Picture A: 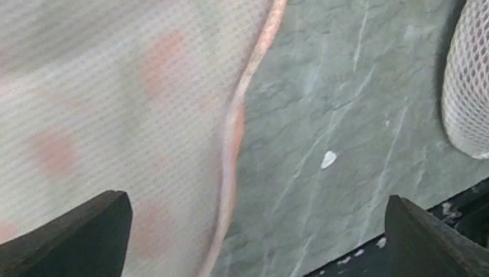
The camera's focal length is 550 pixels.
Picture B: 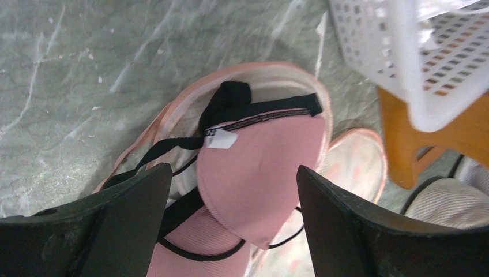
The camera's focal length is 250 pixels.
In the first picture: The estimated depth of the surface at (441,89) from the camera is 12.7 inches.
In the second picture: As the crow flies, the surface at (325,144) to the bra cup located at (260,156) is 3.3 inches.
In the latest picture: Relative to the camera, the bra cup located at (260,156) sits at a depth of 8.5 inches.
